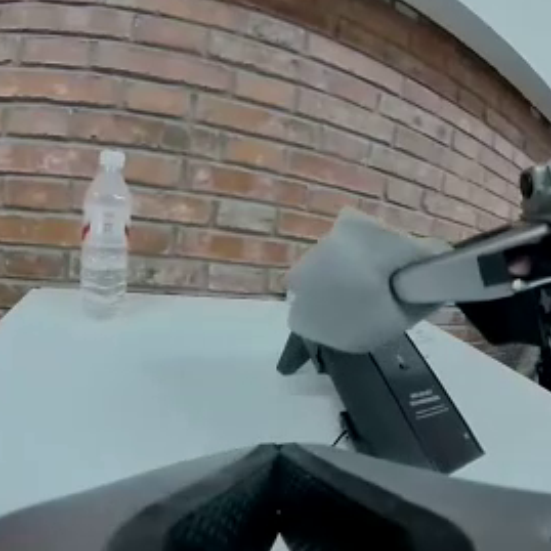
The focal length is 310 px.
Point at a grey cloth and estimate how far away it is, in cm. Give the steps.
Pixel: (343, 302)
Endpoints: (297, 263), (432, 311)
Size in the image = √((432 − 297)² + (311 − 263)²) = 143 px
True size ≈ 10.4 cm
Depth = focal length × true size ÷ size in the image = 310 × 10.4 ÷ 143 = 22.5 cm
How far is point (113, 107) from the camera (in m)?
0.424
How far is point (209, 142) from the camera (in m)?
0.498
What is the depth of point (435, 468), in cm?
20.8
